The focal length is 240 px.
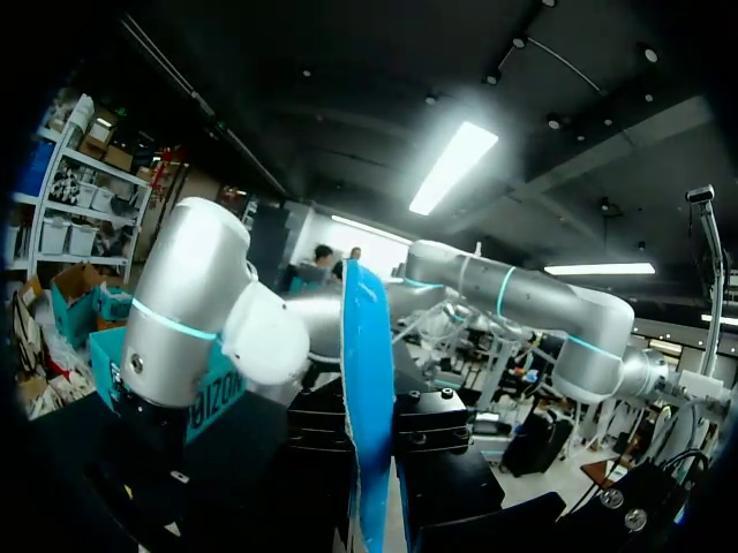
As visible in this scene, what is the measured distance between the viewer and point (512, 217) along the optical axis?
9.649 ft

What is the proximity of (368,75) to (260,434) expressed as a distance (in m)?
2.393

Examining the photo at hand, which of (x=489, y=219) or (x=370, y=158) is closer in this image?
(x=370, y=158)

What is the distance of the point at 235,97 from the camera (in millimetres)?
1862

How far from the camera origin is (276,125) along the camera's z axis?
8.037 ft

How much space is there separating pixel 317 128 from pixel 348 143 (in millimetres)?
434

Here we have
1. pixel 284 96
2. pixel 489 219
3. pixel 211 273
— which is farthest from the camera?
pixel 489 219

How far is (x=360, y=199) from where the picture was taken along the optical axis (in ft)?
13.953

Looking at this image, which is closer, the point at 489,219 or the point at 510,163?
the point at 510,163

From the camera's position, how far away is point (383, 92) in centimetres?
168.3

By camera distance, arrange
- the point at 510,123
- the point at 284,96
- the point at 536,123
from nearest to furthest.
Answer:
1. the point at 536,123
2. the point at 510,123
3. the point at 284,96

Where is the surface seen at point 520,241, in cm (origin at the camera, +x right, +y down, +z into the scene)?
(243.4, -69.8, 354.3)

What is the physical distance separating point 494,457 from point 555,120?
9.136ft

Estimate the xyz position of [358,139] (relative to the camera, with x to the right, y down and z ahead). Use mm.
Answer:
(-207, -1673, 2499)

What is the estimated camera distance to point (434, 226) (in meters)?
4.321

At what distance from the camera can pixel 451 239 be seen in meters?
4.424

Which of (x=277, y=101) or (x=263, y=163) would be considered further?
(x=263, y=163)

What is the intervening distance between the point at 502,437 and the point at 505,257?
11.872 feet

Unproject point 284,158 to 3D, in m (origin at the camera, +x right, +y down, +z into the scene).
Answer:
(-1.401, -1.908, 3.197)

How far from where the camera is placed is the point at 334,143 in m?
2.683

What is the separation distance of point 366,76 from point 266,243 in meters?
1.658

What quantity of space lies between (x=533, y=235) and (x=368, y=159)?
2.692 metres

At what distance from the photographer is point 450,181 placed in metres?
2.074
